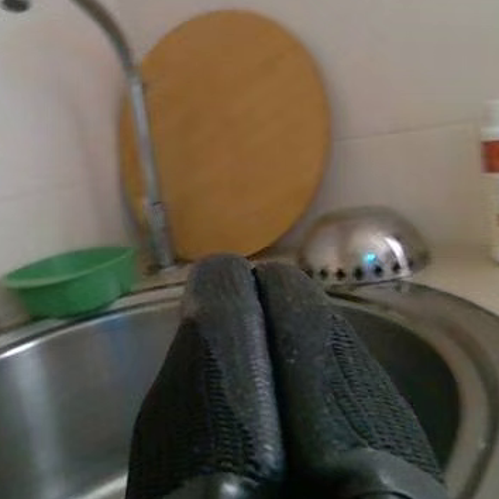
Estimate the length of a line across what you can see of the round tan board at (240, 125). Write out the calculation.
True span ≈ 27.7 cm
Edge pixels: (221, 12), (262, 248)
Apparent span = √((262 - 221)² + (248 - 12)²) = 240 px
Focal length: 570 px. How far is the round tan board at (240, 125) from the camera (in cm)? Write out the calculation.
Depth = focal length × true span / apparent span = 570 × 27.7 / 240 = 65.8 cm
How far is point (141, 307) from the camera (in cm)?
54.9
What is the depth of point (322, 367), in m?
0.065
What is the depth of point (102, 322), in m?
0.535
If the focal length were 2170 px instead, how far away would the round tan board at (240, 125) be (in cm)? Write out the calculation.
Depth = focal length × true span / apparent span = 2170 × 27.7 / 240 = 250.5 cm
